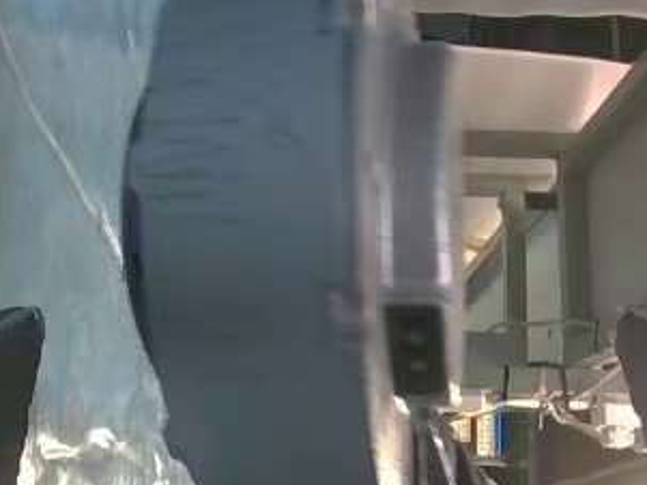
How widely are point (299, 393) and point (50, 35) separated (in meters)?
0.139

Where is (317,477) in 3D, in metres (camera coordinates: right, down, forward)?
(-0.001, 0.026, 0.093)

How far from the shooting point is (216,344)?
0.086 m

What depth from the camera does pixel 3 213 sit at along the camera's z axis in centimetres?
16.4

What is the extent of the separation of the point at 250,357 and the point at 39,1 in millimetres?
133

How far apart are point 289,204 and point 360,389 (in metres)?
0.020

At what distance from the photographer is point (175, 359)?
8.8 centimetres

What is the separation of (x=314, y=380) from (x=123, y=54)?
207 mm

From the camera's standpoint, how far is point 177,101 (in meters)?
0.094

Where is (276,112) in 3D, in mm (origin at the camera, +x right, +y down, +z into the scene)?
(-5, -13, 89)

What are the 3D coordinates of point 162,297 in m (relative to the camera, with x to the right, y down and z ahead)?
(-0.016, 0.006, 0.086)

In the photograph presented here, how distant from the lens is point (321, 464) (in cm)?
9.2

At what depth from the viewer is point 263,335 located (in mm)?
84

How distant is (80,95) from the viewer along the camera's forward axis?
0.725 feet

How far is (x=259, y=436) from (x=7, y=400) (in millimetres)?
27

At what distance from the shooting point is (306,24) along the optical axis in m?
0.092

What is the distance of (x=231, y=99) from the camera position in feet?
0.297
